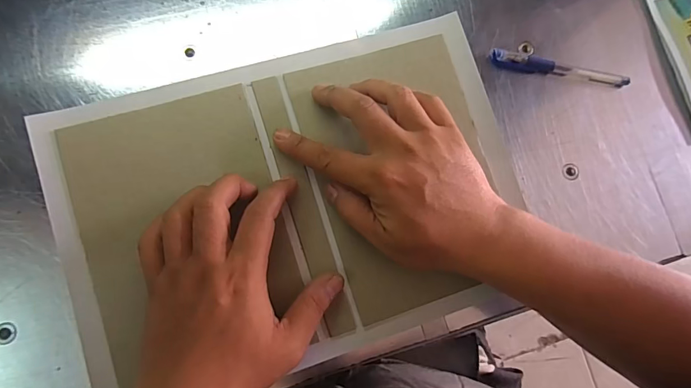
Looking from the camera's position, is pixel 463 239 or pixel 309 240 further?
pixel 309 240

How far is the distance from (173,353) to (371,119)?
200mm

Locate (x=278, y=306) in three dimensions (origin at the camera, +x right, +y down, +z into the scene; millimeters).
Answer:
(-50, 84, 310)

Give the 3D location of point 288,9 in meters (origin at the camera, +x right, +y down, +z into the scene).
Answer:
(-0.056, -0.181, 0.406)

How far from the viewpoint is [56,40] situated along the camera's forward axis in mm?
370

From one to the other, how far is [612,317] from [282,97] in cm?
28.6

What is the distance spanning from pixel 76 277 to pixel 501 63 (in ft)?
1.369

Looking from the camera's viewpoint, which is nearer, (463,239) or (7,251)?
(463,239)

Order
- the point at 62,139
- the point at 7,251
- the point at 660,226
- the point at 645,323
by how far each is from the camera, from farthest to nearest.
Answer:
the point at 660,226 → the point at 7,251 → the point at 62,139 → the point at 645,323

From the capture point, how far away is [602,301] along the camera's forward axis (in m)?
0.274

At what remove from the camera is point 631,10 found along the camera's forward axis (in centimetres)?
44.6

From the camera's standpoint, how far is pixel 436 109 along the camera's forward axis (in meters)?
0.314

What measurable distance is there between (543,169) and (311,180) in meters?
0.239

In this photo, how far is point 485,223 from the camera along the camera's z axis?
28.8 cm

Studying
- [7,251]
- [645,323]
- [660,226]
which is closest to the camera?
[645,323]

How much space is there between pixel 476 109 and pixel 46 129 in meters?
0.336

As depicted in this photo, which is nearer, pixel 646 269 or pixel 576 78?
pixel 646 269

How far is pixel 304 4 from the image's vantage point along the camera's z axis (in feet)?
1.341

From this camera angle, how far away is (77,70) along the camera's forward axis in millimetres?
368

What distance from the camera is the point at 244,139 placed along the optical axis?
329 mm

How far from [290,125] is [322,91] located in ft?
0.126

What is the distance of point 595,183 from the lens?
0.413 metres

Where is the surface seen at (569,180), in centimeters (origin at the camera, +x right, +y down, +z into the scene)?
(22.2, -1.3, 41.2)
